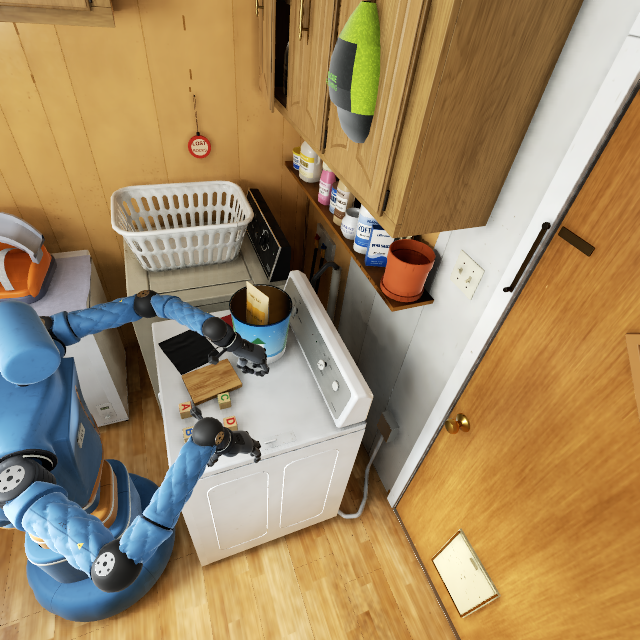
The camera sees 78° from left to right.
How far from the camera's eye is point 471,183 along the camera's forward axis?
100.4cm

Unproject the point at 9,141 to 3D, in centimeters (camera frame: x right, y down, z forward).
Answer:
(-132.6, -76.2, 169.3)

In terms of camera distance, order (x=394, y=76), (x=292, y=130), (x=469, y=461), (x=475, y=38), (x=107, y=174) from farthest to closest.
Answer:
(x=292, y=130)
(x=107, y=174)
(x=469, y=461)
(x=394, y=76)
(x=475, y=38)

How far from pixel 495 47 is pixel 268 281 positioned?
1315mm

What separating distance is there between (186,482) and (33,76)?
1734 mm

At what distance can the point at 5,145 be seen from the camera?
5.569 feet

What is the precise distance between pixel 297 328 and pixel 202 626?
51.25 inches

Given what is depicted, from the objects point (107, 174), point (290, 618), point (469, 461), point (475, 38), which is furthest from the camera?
point (107, 174)

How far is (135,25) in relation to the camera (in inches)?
62.53

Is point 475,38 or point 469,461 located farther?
point 469,461

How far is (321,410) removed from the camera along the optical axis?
4.686 feet

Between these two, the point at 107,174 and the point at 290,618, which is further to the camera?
the point at 107,174

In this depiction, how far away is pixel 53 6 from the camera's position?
1235 millimetres

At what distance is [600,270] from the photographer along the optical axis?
856mm

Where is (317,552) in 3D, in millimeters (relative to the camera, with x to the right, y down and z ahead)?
(-12, 1110, 1893)

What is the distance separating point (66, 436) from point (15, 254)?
128.8cm

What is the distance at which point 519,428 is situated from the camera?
1159 mm

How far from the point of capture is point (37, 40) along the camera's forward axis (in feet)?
4.971

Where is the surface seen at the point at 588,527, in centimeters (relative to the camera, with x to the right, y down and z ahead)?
(67.9, 52.5, 100.3)

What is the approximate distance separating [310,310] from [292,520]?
0.988 metres

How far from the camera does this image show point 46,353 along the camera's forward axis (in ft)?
2.993

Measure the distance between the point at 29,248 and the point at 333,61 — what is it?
4.949 ft
